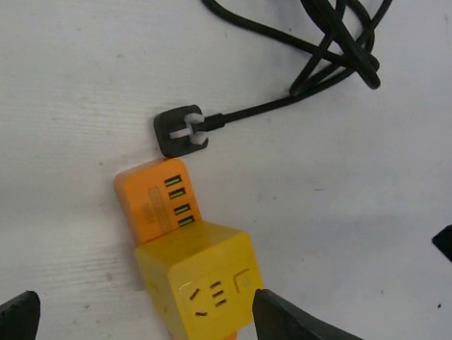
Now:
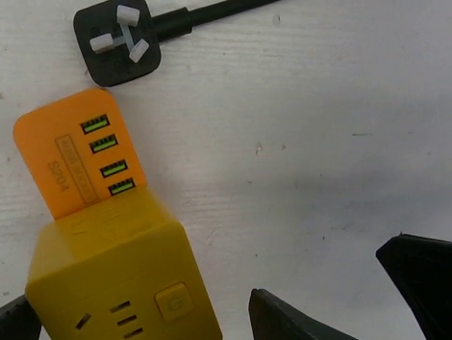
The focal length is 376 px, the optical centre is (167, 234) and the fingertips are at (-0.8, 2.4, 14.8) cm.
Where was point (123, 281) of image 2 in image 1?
[218, 267]
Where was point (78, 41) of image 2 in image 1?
[155, 131]
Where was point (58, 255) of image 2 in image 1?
[176, 253]
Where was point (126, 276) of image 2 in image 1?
[221, 264]
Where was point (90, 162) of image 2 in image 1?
[168, 204]
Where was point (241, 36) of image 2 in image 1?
[249, 129]
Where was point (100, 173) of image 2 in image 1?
[173, 212]
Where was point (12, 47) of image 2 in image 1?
[111, 133]
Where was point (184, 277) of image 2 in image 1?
[249, 265]
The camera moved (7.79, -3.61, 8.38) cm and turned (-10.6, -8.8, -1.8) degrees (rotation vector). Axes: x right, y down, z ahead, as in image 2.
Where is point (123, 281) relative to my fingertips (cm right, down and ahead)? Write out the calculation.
Same point in image 1: (218, 267)
Lens distortion: small
Without the rotation = (218, 267) rotated by (10.6, 8.8, 1.8) degrees = (279, 200)
Parallax in x = 279 - 123 = 156 px
Pixels from centre = 279 - 167 = 112 px
Depth = (focal length * move right - pixels from centre * move ahead) / parallax = (376 * 7.79 - 112 * 8.38) / 156 = (2929.04 - 938.56) / 156 = 1990.48 / 156 = 12.8 cm
Right of the camera = (x - centre x) * depth / focal length = (123 - 167) * 12.8 / 376 = -1.5 cm
Down from the camera = (y - centre y) * depth / focal length = (281 - 234) * 12.8 / 376 = 1.6 cm
Offset = (right, down, depth) - fingertips = (-1.5, 1.6, 12.8) - (-0.8, 2.4, 14.8) = (-0.7, -0.8, -2.0) cm
Between the fingers? no
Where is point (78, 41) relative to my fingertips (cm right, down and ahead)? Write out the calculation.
Same point in image 1: (155, 131)
Lens distortion: small
Without the rotation = (155, 131) rotated by (10.6, 8.8, 1.8) degrees = (219, 51)
Parallax in x = 219 - 78 = 141 px
Pixels from centre = 219 - 167 = 52 px
Depth = (focal length * move right - pixels from centre * move ahead) / parallax = (376 * 7.79 - 52 * 8.38) / 141 = (2929.04 - 435.76) / 141 = 2493.28 / 141 = 17.7 cm
Right of the camera = (x - centre x) * depth / focal length = (78 - 167) * 17.7 / 376 = -4.2 cm
Down from the camera = (y - centre y) * depth / focal length = (41 - 234) * 17.7 / 376 = -9.1 cm
Offset = (right, down, depth) - fingertips = (-4.2, -9.1, 17.7) - (-0.8, 2.4, 14.8) = (-3.4, -11.5, 2.9) cm
Between the fingers? no
